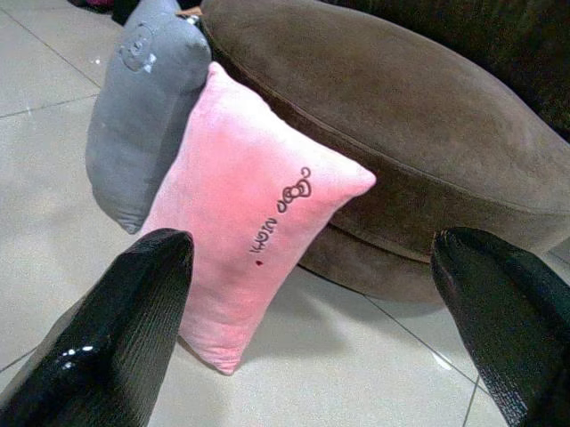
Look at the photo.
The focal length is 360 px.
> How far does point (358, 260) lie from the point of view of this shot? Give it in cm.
Somewhere near 64.6 cm.
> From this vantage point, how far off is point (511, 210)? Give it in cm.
Estimated at 49.8 cm.
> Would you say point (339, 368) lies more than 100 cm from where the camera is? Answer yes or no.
No.
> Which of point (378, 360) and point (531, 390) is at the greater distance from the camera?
It would be point (378, 360).
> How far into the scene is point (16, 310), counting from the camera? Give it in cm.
The camera is 57.5 cm from point (16, 310).
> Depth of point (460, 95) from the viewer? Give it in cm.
It's roughly 53.7 cm from the lens.
